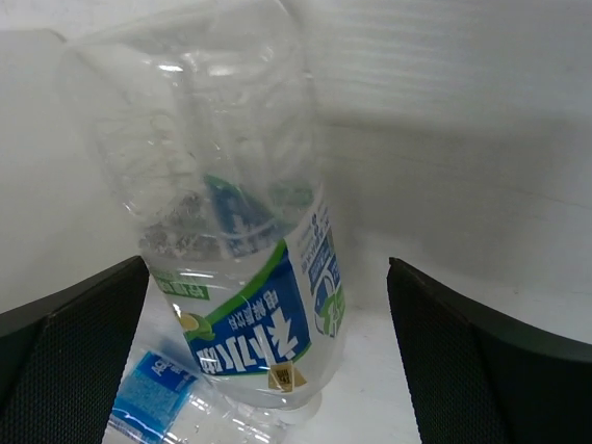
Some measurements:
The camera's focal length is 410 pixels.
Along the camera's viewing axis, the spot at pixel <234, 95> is 0.16 meters out.
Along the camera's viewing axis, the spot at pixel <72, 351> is 0.10 meters out.
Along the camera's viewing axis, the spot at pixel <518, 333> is 0.08 meters out.
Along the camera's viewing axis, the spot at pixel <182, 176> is 0.19 meters out.
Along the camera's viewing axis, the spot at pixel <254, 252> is 0.13 meters out.
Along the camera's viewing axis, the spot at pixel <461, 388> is 0.09 meters out.
